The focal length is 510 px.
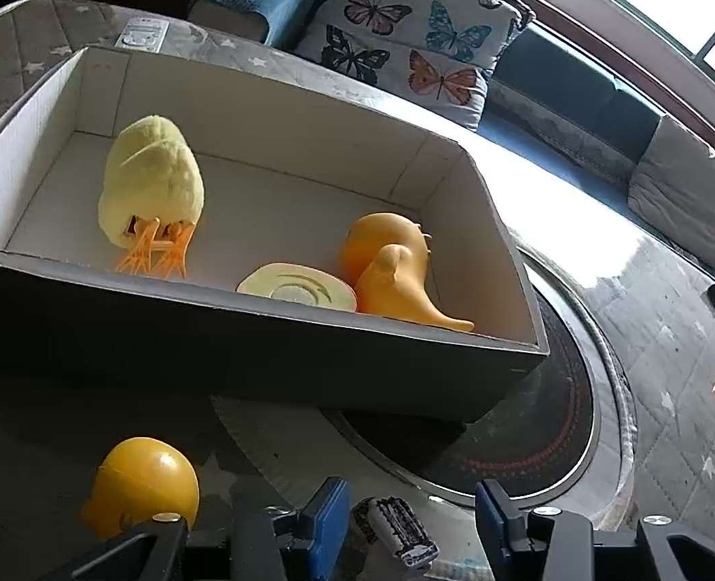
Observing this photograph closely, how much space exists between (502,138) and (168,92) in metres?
1.448

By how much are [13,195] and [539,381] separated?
342 millimetres

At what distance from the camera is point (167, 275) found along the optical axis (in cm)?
24.2

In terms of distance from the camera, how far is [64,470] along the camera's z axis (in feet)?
0.564

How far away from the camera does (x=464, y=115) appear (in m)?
1.457

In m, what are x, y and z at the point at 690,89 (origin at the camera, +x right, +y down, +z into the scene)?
(1.700, -1.151, 2.106)

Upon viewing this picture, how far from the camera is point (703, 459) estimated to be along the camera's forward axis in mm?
337

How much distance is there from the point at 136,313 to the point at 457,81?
148.3 centimetres

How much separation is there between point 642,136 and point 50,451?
6.841ft

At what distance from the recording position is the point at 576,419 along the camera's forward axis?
31.1 centimetres

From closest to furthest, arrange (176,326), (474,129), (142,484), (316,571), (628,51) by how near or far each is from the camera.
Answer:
1. (316,571)
2. (142,484)
3. (176,326)
4. (474,129)
5. (628,51)

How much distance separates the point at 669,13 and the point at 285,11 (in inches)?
84.38

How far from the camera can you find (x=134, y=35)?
1.366ft

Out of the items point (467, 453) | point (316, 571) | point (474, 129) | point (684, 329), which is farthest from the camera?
point (474, 129)

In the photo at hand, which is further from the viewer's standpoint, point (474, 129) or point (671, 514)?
point (474, 129)

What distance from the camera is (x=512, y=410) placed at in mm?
293

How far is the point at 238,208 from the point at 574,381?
26.0 cm

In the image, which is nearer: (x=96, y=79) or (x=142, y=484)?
(x=142, y=484)

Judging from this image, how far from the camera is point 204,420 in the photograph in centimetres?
21.3

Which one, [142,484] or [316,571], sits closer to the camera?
[316,571]

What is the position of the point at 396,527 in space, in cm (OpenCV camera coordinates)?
(1.4, 9.0, 17.9)

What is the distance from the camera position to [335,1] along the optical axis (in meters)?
1.376

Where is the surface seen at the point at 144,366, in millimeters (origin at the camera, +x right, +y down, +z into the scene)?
(-90, 29, 197)
